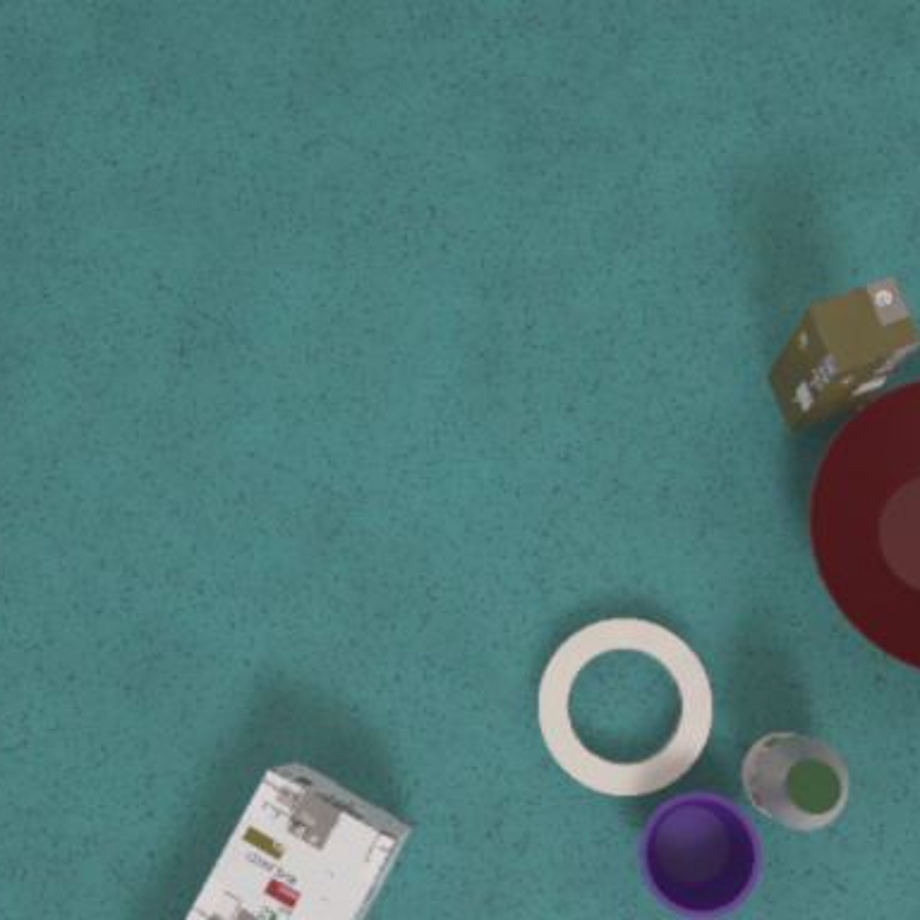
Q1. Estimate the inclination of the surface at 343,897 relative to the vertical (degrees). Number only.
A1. 89

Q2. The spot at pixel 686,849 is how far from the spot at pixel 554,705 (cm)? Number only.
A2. 12.8

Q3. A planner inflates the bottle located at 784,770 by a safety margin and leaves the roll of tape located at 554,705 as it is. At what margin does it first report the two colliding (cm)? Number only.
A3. 2.8

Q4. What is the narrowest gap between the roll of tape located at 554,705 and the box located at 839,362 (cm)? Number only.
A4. 16.5

